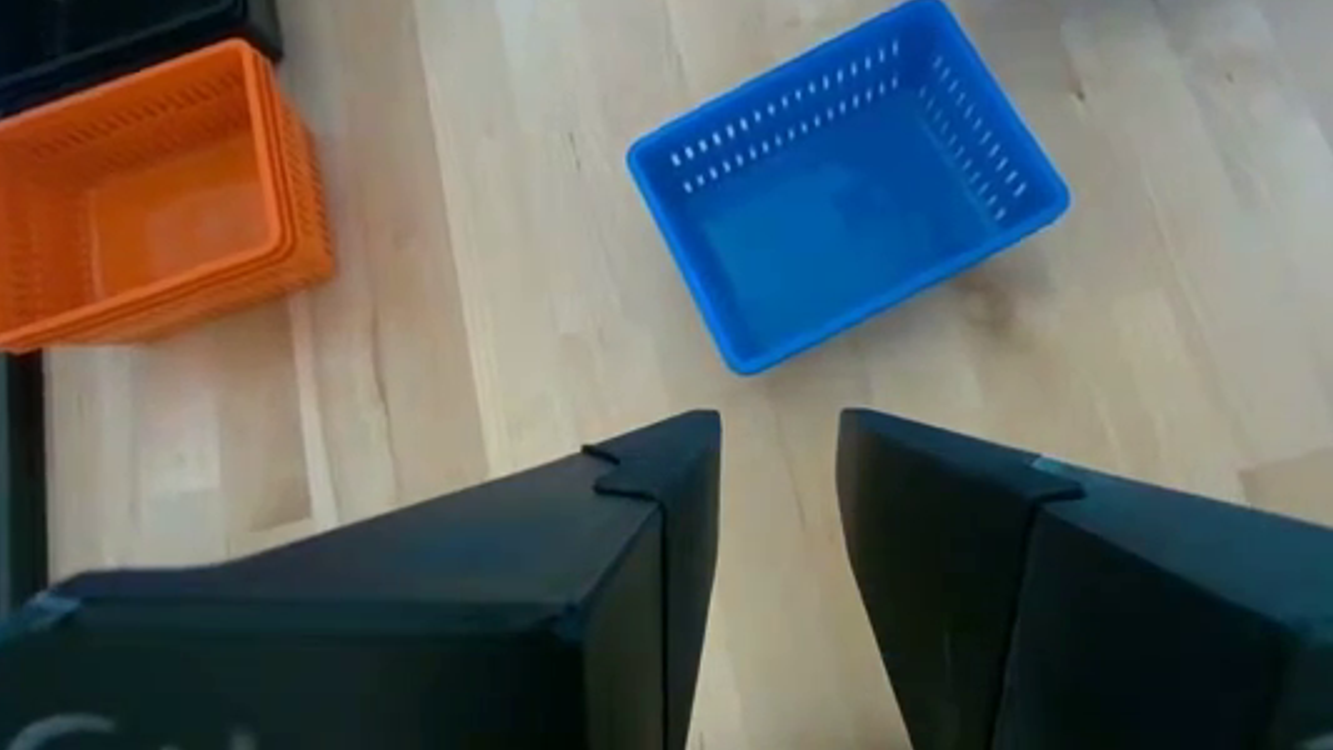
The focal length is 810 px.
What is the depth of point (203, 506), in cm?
40.9
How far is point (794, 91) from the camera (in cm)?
37.8
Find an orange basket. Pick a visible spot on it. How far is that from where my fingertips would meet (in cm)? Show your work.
Where the fingertips would meet: pixel (781, 452), depth ≈ 11.0 cm
Orange basket: pixel (146, 223), depth ≈ 43.8 cm
Ahead = object depth − fingertip depth = 43.8 − 11.0 = 32.8 cm
Right of the fingertips ≈ -31.6 cm
Down from the fingertips ≈ -6.6 cm
Total distance = √(ahead² + right² + down²) = √(32.8² + (-31.6)² + (-6.6)²) = 46.0 cm
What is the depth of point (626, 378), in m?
0.403
